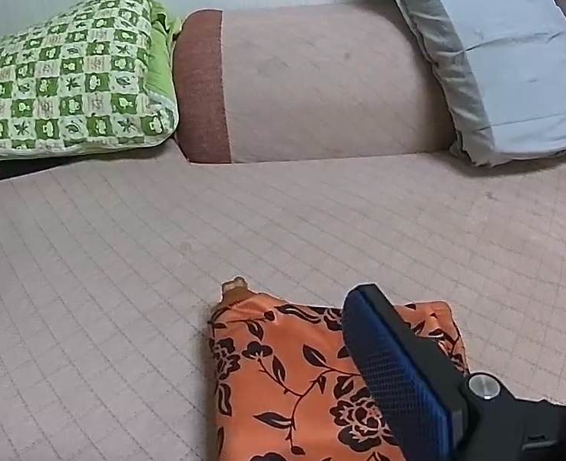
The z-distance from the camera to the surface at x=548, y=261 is 54.8 cm.
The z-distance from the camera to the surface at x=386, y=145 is 77.7 cm.
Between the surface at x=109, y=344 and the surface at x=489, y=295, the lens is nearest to the surface at x=109, y=344.
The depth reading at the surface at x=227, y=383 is 35.4 cm.
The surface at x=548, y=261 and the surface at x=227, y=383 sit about 45.1 cm from each other.
